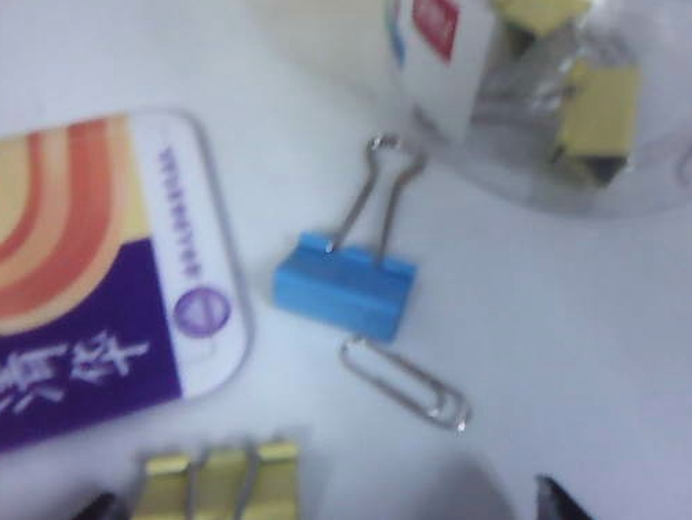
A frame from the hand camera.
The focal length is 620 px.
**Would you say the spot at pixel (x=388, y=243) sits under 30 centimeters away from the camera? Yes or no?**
yes

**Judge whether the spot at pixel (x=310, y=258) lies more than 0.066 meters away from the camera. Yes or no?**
yes

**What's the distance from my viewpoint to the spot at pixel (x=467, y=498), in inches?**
4.4 inches

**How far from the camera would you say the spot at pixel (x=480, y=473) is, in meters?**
0.113 meters

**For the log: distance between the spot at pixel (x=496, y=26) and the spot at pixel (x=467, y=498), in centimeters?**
8.3 centimeters

